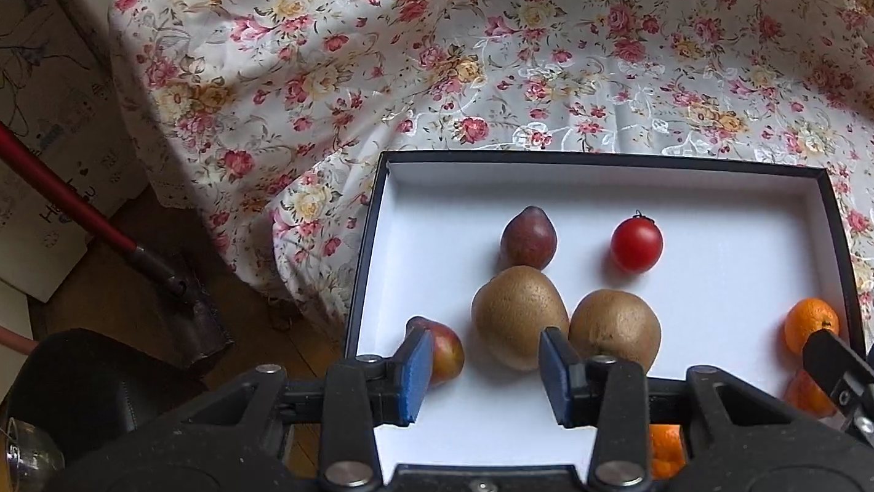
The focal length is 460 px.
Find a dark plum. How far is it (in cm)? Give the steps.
Position in the image: (529, 239)
Edges: (502, 236), (557, 238)
Apparent size = √((557 − 502)² + (238 − 236)²) = 55 px
Actual size ≈ 3.4 cm
Depth = focal length × actual size / apparent size = 460 × 3.4 / 55 = 28.4 cm
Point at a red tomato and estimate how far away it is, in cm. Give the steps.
Position in the image: (636, 247)
Edges: (622, 221), (649, 270)
Apparent size = √((649 − 622)² + (270 − 221)²) = 56 px
Actual size ≈ 3.5 cm
Depth = focal length × actual size / apparent size = 460 × 3.5 / 56 = 28.8 cm
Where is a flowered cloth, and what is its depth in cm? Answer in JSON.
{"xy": [544, 15], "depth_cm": 38.3}
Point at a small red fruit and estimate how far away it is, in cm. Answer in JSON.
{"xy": [445, 351], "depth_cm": 25.4}
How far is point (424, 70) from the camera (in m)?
0.39
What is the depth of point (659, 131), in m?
0.35
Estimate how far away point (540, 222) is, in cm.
28.2
